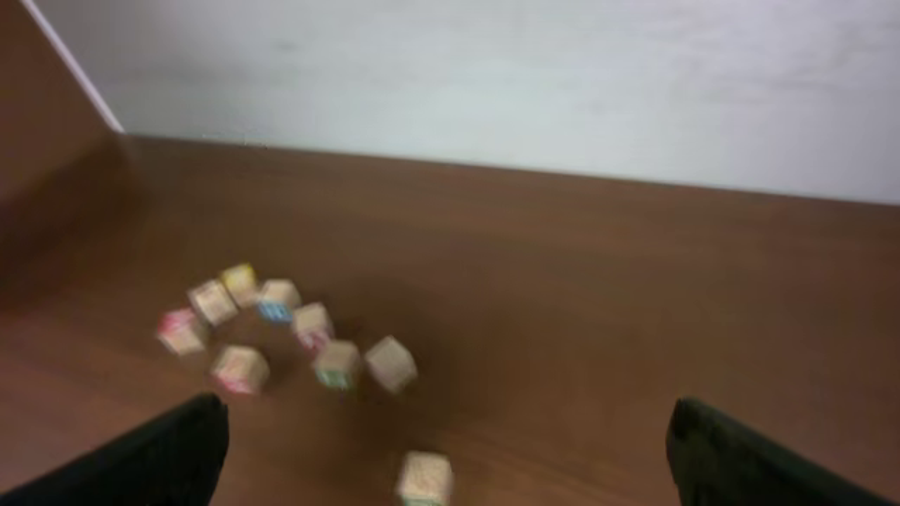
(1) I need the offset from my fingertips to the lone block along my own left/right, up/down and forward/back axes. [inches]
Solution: 0.7 left, 8.4 down, 6.3 forward
